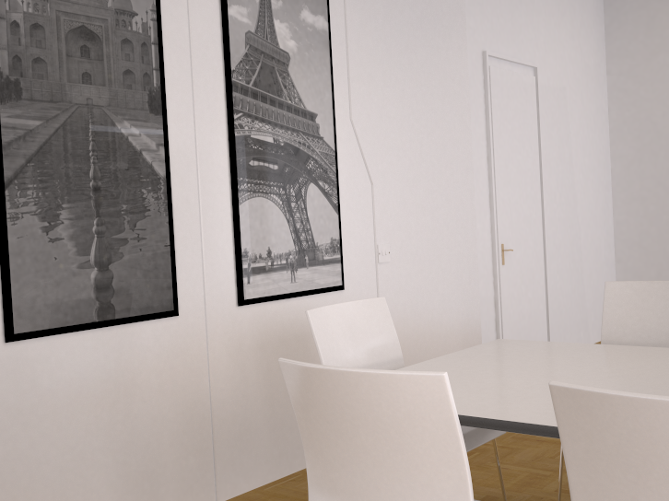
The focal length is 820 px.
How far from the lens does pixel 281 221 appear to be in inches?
160

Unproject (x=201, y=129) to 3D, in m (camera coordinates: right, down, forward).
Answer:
(-0.60, -0.55, 3.70)

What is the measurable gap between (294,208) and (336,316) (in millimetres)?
1146

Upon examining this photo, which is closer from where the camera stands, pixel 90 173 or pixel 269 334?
pixel 90 173

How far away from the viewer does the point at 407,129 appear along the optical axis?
16.2ft

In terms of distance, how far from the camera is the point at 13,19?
2998mm

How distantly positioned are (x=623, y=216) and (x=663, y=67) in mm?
1444

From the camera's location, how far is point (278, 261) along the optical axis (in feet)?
13.2

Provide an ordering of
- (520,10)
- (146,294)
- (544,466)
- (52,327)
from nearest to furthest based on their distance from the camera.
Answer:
(52,327)
(146,294)
(544,466)
(520,10)

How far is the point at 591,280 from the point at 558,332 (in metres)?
0.84

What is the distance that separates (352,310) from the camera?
125 inches

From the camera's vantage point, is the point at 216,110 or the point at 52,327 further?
the point at 216,110

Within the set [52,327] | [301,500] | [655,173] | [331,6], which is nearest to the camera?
[52,327]

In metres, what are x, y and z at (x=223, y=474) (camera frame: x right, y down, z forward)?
(-0.51, 1.03, 3.76)

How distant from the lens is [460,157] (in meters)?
5.42

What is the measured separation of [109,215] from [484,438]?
1693 mm

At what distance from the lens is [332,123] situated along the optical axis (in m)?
4.37

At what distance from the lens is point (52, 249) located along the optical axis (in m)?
3.10

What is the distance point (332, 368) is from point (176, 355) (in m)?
1.89

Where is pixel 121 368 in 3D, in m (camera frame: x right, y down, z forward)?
(-0.87, 0.48, 3.35)

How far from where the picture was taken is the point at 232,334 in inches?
150

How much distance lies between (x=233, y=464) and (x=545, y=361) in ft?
5.44
